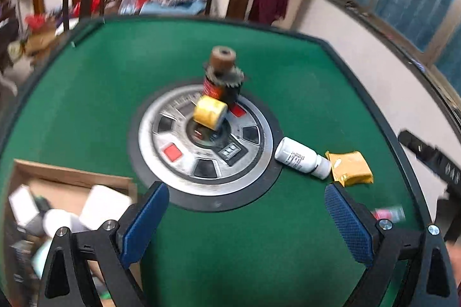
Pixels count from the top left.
<question>Were the white bottle located at 291,153 swapped with the yellow tape roll, would the white bottle located at 291,153 move toward the left side of the frame?</question>
<answer>Yes.</answer>
<question>Suppose a robot labels objects in order along a horizontal pass, and the yellow tape roll gets a later label than the white bottle located at 291,153. Did it start at the right or left?</question>
<answer>Right.</answer>
